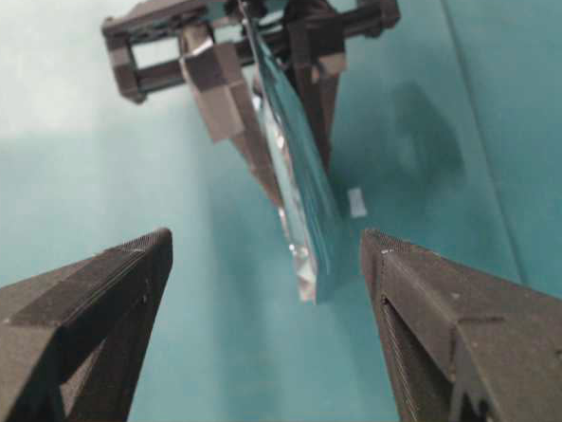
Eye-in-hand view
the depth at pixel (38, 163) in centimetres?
41.3 centimeters
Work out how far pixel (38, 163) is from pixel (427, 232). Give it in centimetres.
25.9 centimeters
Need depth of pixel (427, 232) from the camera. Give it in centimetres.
37.4 centimeters
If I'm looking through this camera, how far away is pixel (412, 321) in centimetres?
11.0 centimeters
